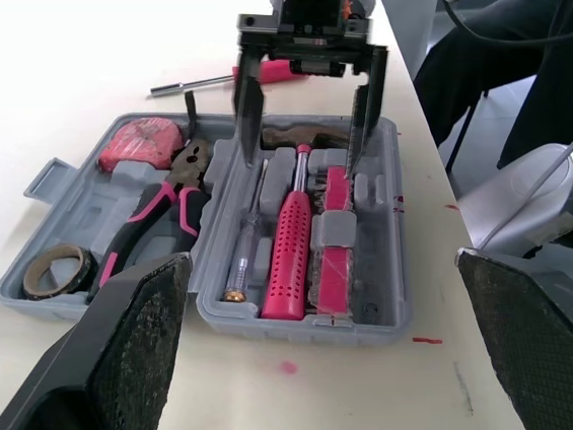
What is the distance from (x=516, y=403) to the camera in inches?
3.05

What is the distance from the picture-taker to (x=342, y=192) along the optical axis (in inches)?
10.67

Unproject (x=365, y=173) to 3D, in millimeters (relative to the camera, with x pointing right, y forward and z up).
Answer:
(57, 287, 29)

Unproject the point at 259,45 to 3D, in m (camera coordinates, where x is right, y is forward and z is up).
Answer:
(-0.016, 0.233, 0.098)

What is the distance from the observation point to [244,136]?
0.852ft

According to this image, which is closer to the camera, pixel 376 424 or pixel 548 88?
pixel 376 424

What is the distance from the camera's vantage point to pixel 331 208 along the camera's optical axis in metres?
0.26

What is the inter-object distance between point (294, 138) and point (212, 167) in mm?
69

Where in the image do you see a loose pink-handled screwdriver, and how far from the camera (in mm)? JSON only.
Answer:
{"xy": [217, 78], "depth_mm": 417}

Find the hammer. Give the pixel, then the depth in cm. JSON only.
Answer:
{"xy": [288, 236], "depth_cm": 24.8}

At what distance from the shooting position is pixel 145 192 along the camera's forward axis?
0.28m

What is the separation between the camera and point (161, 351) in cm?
8.0

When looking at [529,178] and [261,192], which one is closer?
[261,192]

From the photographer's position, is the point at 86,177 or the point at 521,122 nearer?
the point at 86,177

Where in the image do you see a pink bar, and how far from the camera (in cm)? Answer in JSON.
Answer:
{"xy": [336, 281], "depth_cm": 22.5}

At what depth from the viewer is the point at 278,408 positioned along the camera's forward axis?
0.20 metres

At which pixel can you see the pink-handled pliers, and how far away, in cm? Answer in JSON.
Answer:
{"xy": [157, 207], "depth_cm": 27.2}

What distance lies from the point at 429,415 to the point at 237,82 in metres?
0.21

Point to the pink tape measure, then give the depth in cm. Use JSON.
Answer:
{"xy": [144, 140], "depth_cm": 32.9}

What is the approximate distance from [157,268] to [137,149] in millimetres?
264

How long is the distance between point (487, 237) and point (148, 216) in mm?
334

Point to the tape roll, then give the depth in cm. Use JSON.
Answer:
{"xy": [56, 269], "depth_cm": 25.1}

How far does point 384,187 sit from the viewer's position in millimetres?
273
